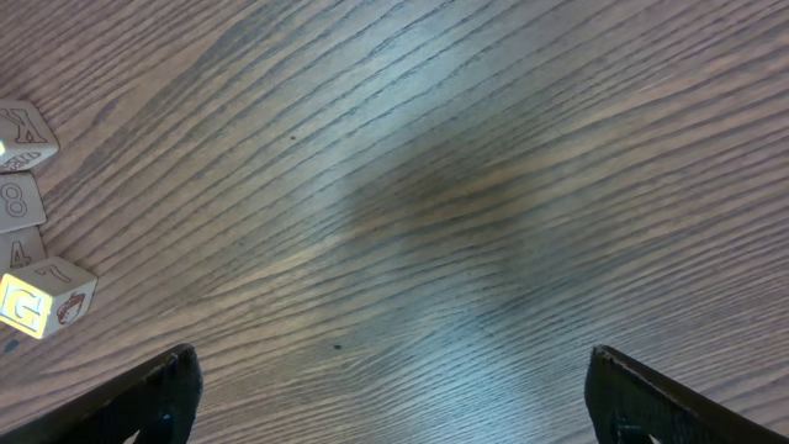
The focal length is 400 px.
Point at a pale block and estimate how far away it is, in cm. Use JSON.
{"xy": [22, 213], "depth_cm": 22.3}
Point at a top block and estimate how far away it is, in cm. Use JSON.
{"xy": [28, 142], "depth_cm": 20.8}
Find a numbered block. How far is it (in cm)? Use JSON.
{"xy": [47, 289], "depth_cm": 21.6}
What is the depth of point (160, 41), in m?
0.206
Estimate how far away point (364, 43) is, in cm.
19.6
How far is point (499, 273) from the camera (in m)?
0.215
